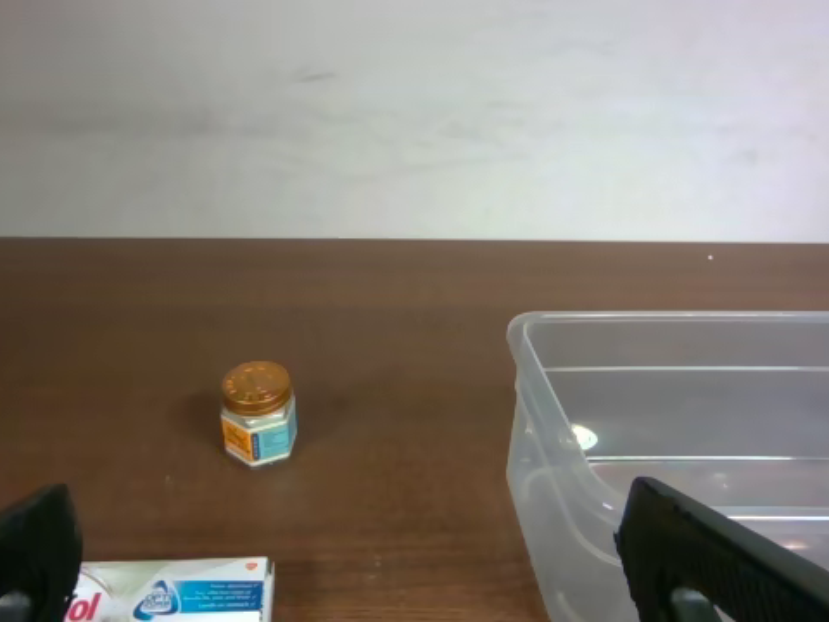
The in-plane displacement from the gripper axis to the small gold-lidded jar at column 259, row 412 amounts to 5.5 centimetres left and 11.9 centimetres down.
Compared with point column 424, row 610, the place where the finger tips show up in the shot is higher.
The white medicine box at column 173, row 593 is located 17.2 centimetres from the end effector's fingertips.
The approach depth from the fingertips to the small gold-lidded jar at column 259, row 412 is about 19.1 centimetres.
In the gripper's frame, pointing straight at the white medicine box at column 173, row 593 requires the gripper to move down.
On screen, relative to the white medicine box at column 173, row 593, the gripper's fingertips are higher.
